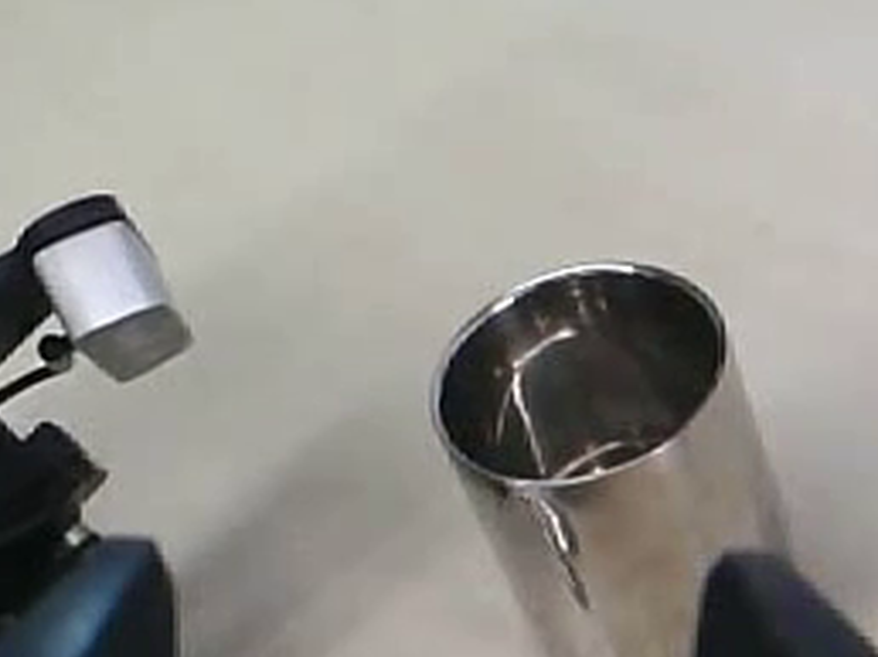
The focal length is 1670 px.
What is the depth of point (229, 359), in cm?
53.2
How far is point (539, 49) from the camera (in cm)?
60.3
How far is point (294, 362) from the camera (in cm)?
52.0
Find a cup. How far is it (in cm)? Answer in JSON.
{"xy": [593, 420], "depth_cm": 38.0}
